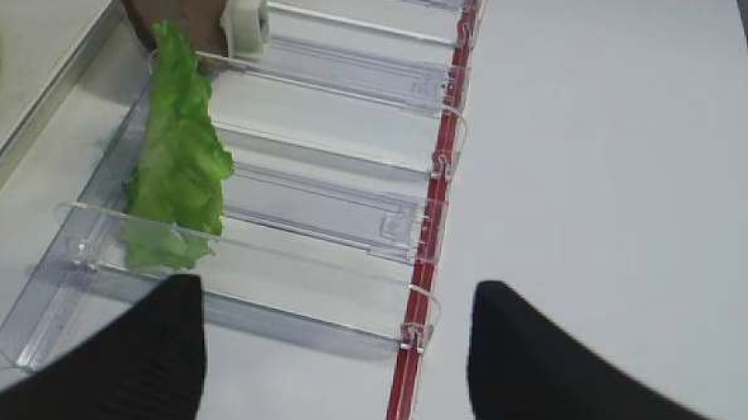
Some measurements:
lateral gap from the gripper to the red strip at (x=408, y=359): Right by 31 mm.
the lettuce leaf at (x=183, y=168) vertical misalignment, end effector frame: Down by 26 mm.
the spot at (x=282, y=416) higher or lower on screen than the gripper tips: Lower.
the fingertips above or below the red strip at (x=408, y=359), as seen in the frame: Above.
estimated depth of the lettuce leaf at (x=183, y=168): 270 mm.
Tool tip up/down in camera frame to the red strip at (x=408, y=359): Down.
